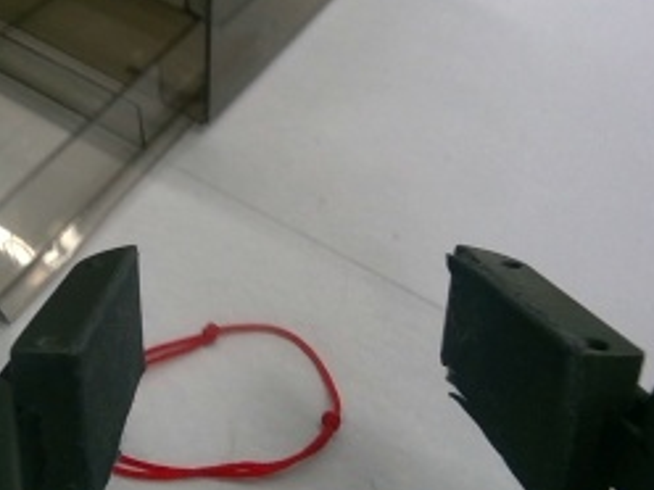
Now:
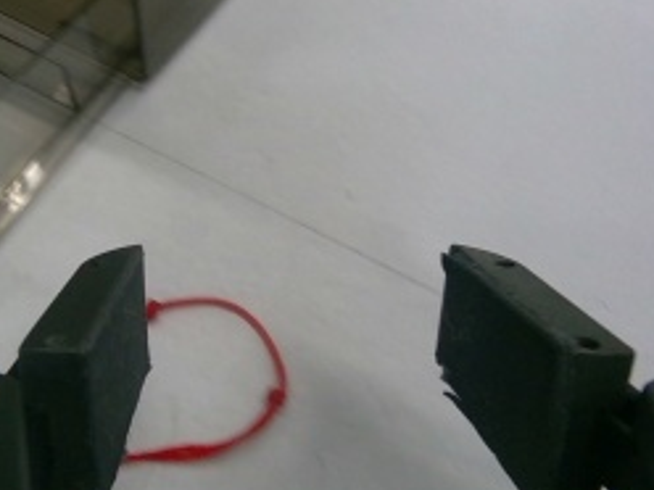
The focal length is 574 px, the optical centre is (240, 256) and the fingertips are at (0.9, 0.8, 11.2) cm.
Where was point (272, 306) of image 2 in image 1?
[325, 336]
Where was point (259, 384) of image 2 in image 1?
[314, 409]
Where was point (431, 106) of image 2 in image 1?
[471, 159]
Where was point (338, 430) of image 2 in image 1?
[391, 456]
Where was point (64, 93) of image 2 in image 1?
[135, 132]
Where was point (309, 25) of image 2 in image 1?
[357, 80]
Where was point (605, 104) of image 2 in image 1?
[635, 163]
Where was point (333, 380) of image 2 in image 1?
[384, 408]
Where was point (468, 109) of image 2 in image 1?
[506, 162]
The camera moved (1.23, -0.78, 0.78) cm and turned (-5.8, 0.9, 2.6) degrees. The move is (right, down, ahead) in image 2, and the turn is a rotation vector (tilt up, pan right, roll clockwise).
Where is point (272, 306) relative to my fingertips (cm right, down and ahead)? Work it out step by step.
Same point in image 1: (325, 336)
Lens distortion: small
Corrected for the turn = (325, 336) rotated by (5.8, -0.9, -2.6) degrees = (317, 274)
Parallax in x = 317 - 272 = 45 px
Pixels from centre = 317 - 240 = 77 px
Depth = (focal length × move right - pixels from centre × move ahead) / parallax = (574 × 1.23 - 77 × 0.78) / 45 = (706.02 - 60.06) / 45 = 645.96 / 45 = 14.4 cm
Right of the camera = (x - centre x) × depth / focal length = (272 - 240) × 14.4 / 574 = 0.8 cm
Down from the camera = (y - centre y) × depth / focal length = (306 - 256) × 14.4 / 574 = 1.3 cm
From the fingertips = (right, down, depth) - fingertips = (0.8, 1.3, 14.4) - (0.9, 0.8, 11.2) = (-0.1, 0.5, 3.2) cm
Between the fingers? no
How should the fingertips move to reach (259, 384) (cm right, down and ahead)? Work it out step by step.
Same point in image 1: (314, 409)
Lens distortion: small
Corrected for the turn = (314, 409) rotated by (5.8, -0.9, -2.6) degrees = (309, 345)
Parallax in x = 309 - 259 = 50 px
Pixels from centre = 309 - 240 = 69 px
Depth = (focal length × move right - pixels from centre × move ahead) / parallax = (574 × 1.23 - 69 × 0.78) / 50 = (706.02 - 53.82) / 50 = 652.2 / 50 = 13.0 cm
Right of the camera = (x - centre x) × depth / focal length = (259 - 240) × 13.0 / 574 = 0.4 cm
Down from the camera = (y - centre y) × depth / focal length = (384 - 256) × 13.0 / 574 = 2.9 cm
From the fingertips = (right, down, depth) - fingertips = (0.4, 2.9, 13.0) - (0.9, 0.8, 11.2) = (-0.5, 2.1, 1.8) cm
Between the fingers? no
